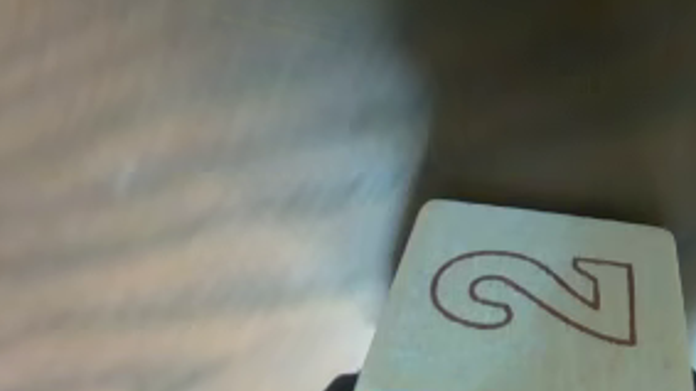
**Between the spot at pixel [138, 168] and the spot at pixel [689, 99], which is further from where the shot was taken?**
The spot at pixel [138, 168]

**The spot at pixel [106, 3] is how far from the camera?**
101 mm

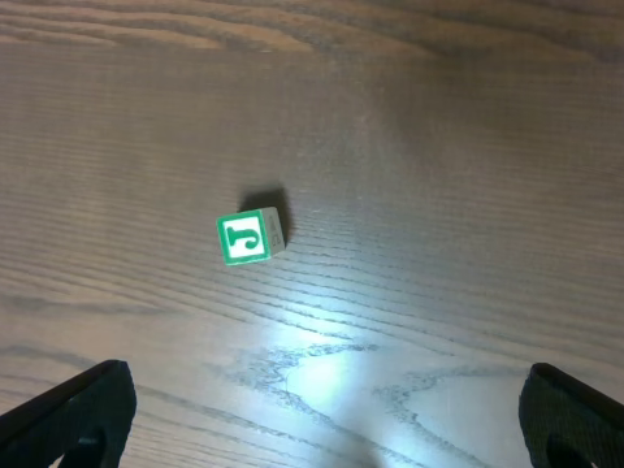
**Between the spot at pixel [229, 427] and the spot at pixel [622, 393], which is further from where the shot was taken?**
The spot at pixel [229, 427]

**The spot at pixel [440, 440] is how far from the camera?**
270 mm

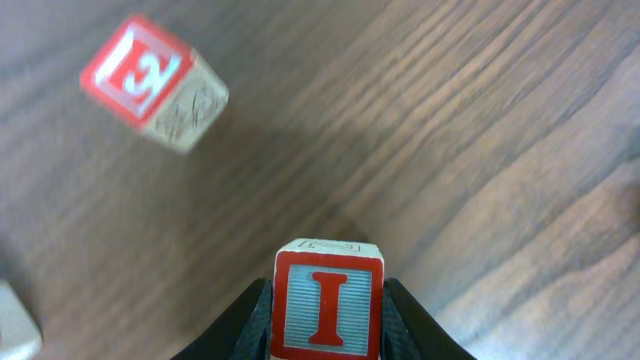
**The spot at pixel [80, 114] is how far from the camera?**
135 mm

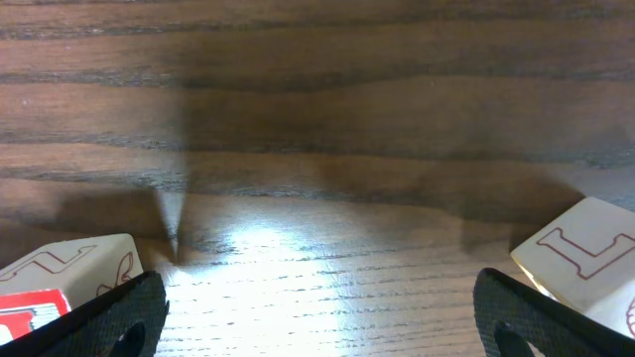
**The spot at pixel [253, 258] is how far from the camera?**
107 mm

